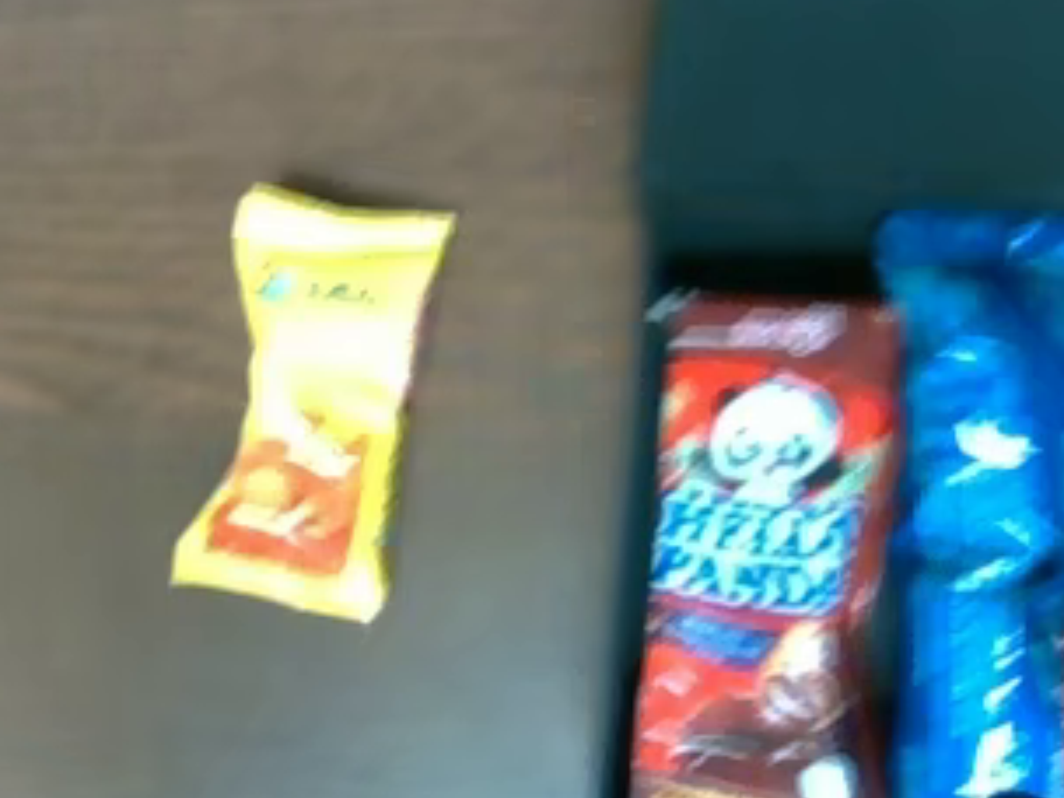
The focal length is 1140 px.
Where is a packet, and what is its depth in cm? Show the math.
Location: (281, 540)
Edge pixels: (275, 601), (346, 209)
Apparent size = √((346 - 275)² + (601 - 209)²) = 398 px
True size ≈ 12.6 cm
Depth = focal length · true size / apparent size = 1140 · 12.6 / 398 = 36.1 cm
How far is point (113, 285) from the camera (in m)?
0.393
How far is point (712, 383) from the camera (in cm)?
28.8
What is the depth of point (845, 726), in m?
0.277
